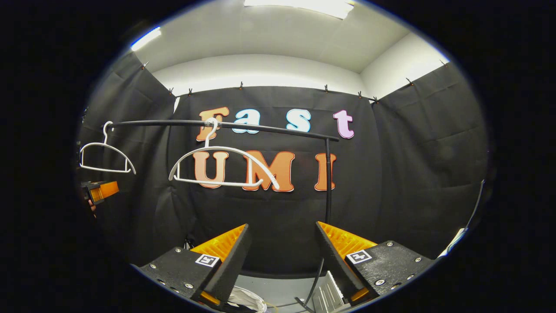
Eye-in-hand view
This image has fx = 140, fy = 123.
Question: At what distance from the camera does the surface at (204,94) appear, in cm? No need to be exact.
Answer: 113 centimetres

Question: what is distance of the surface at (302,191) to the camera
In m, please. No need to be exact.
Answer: 1.00 metres

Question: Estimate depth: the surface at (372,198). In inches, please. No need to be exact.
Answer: 39 inches

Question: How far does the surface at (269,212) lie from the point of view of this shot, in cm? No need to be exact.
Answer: 98 centimetres

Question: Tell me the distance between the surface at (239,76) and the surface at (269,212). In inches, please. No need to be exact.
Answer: 73 inches

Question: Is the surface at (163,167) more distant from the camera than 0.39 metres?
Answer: yes

